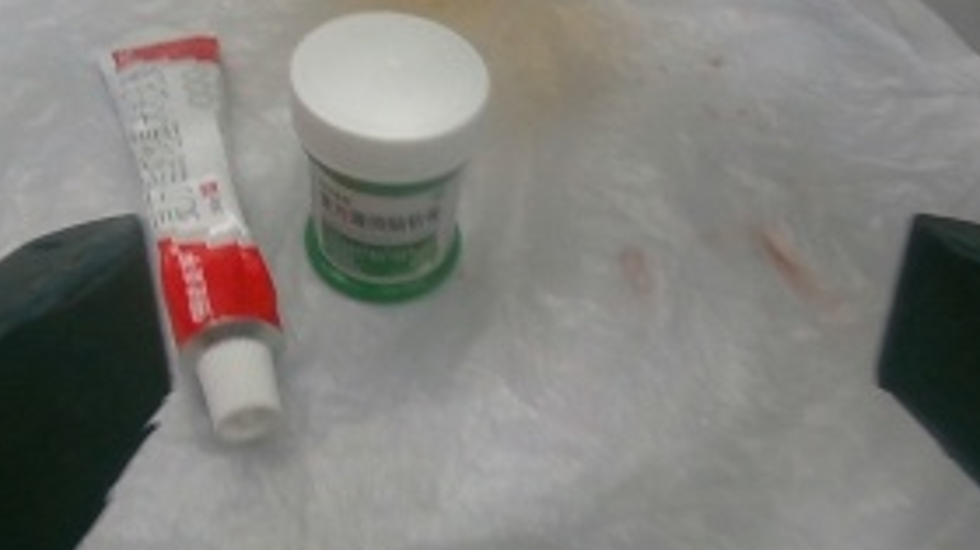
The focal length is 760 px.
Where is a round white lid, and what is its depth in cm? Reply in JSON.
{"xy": [390, 82], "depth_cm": 15.4}
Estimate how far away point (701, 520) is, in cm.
16.4
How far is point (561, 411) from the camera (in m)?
0.175
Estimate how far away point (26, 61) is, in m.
0.211
